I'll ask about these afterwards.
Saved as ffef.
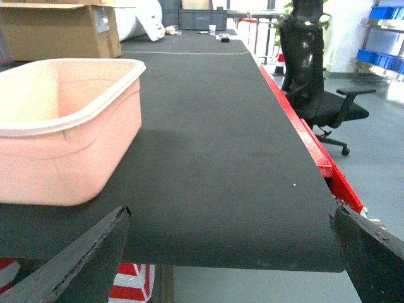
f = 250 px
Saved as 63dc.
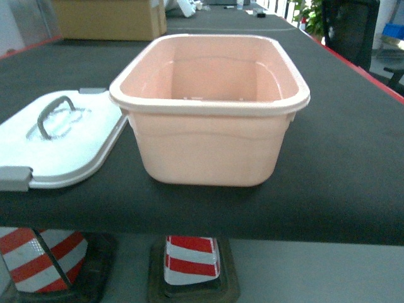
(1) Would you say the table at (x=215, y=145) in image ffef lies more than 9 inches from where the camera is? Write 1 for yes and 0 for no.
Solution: 1
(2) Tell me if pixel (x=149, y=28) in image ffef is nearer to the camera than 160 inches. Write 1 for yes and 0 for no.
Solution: 1
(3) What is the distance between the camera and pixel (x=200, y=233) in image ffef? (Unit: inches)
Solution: Around 13.5 inches.
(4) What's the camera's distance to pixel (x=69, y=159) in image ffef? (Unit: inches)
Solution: About 12.0 inches from the camera.
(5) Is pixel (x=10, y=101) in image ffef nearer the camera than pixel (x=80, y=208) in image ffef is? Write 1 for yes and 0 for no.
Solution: 0
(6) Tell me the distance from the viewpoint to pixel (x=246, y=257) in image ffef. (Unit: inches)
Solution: I'd estimate 13.1 inches.
